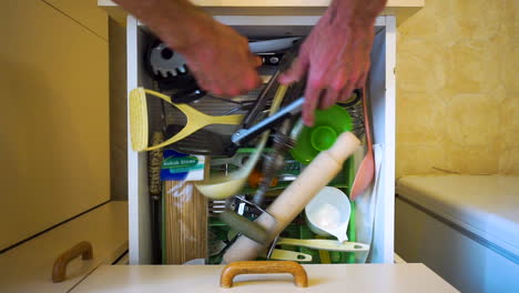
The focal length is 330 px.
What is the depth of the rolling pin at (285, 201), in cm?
51.5
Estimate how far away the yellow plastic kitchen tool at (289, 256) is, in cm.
55.1
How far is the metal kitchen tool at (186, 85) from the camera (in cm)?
54.2
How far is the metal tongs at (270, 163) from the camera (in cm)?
49.6
